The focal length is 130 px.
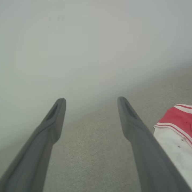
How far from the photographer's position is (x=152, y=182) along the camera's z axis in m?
0.054

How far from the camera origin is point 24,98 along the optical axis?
448 mm

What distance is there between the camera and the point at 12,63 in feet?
1.253

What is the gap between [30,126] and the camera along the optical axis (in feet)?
1.677

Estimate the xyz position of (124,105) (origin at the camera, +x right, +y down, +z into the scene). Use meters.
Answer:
(0.020, 0.007, 0.094)

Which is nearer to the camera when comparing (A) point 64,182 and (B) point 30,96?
(A) point 64,182

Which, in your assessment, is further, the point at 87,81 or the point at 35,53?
the point at 87,81

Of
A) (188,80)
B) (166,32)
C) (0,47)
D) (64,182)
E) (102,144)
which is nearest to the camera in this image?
(64,182)

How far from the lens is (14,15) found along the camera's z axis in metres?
0.326

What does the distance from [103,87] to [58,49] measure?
225 mm

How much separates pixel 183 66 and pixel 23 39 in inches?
27.18

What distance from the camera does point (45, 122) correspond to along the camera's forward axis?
8.2 centimetres

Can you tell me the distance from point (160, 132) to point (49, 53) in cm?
37.2

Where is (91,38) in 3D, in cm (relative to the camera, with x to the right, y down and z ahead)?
(-1.5, -18.9, 41.9)

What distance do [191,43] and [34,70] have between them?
2.195ft

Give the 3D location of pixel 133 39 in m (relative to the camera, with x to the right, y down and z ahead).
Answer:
(0.140, -0.210, 0.469)

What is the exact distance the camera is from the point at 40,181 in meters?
0.064

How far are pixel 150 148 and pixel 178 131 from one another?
219 millimetres

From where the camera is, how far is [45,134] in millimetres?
75

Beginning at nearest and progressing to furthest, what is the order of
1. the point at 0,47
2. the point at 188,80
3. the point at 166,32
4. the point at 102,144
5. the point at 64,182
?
the point at 64,182 → the point at 102,144 → the point at 0,47 → the point at 188,80 → the point at 166,32

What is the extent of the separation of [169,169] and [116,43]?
45.9 cm

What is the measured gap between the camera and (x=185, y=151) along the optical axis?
0.212m

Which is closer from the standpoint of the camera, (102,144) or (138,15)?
(102,144)
